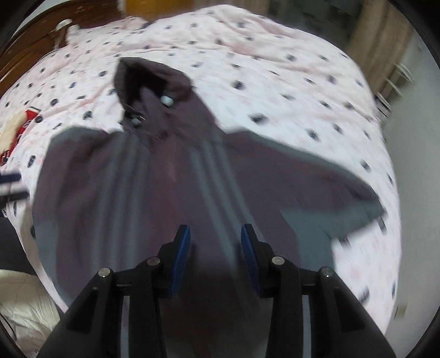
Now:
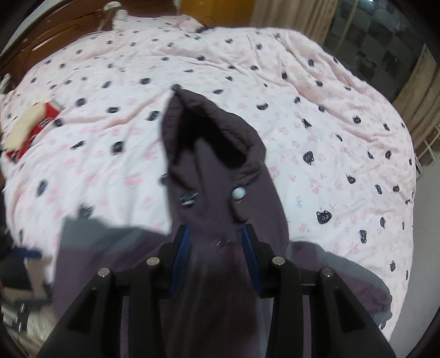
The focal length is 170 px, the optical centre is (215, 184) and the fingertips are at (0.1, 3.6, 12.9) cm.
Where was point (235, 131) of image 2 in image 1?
[161, 70]
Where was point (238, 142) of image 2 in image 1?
[164, 76]
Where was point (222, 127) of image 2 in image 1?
[152, 70]
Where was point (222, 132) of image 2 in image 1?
[152, 73]
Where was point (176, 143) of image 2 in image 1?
[125, 91]
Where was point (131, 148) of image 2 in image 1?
[97, 113]
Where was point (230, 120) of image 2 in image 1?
[158, 65]
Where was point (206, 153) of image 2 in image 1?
[147, 93]
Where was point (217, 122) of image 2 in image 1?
[148, 68]
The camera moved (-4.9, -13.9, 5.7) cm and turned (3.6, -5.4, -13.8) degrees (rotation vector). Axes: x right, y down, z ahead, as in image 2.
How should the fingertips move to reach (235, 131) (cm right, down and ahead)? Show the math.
Same point in image 1: (161, 70)
Lens distortion: too large to triangulate
Depth ≈ 20.2 cm
Right of the camera ≈ 2.5 cm
Down from the camera ≈ -6.6 cm
Offset = (right, down, depth) − fingertips = (2.5, -6.6, 20.2) − (0.1, 3.6, 12.9) = (2.4, -10.2, 7.3) cm
If I closed now, would that point be between the fingertips? no
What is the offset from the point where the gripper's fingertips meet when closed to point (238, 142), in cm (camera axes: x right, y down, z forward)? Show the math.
Same point in image 1: (164, 76)
Lens distortion: too large to triangulate
Depth ≈ 20.7 cm
Right of the camera ≈ 2.9 cm
Down from the camera ≈ -5.3 cm
Offset = (right, down, depth) − fingertips = (2.9, -5.3, 20.7) − (0.1, 3.6, 12.9) = (2.8, -8.9, 7.8) cm
If I closed now, would that point be between the fingertips? no
